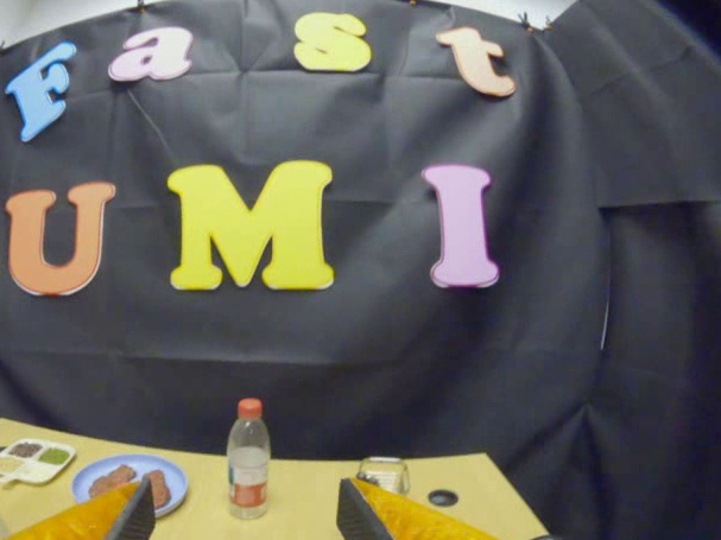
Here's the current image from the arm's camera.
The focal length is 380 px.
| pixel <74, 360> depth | 0.701 m. |
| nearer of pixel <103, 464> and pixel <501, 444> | Pixel <103, 464>. |
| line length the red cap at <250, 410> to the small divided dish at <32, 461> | 0.498 m. |
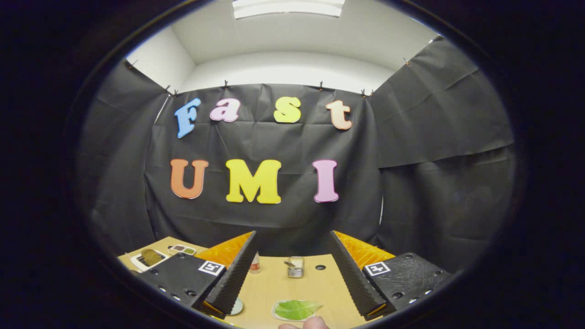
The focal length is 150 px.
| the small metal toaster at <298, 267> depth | 0.523 m. |
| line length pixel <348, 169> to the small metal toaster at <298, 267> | 0.758 m. |
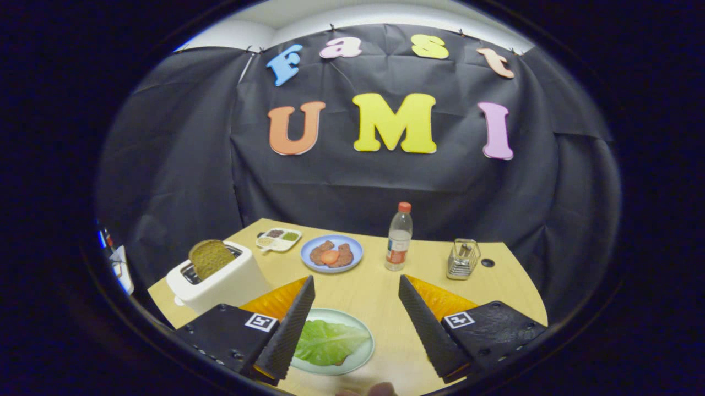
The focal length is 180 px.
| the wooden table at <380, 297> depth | 0.381 m. |
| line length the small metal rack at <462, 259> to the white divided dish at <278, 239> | 0.652 m. |
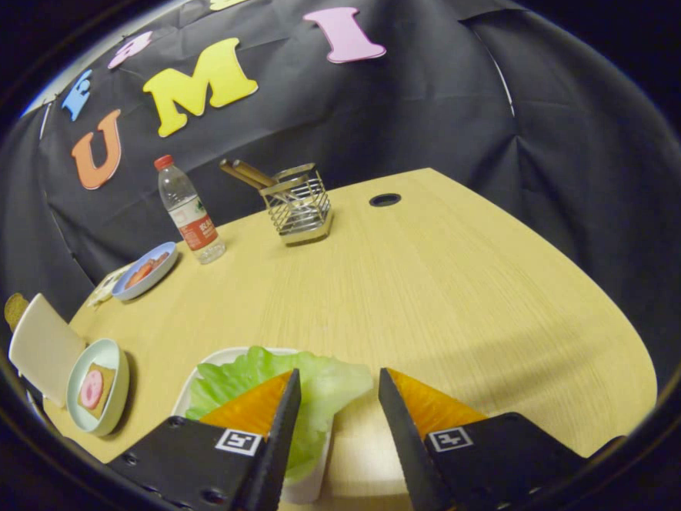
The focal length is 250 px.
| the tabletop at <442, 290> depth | 0.212 m. |
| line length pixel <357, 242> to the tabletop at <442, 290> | 0.146 m. |
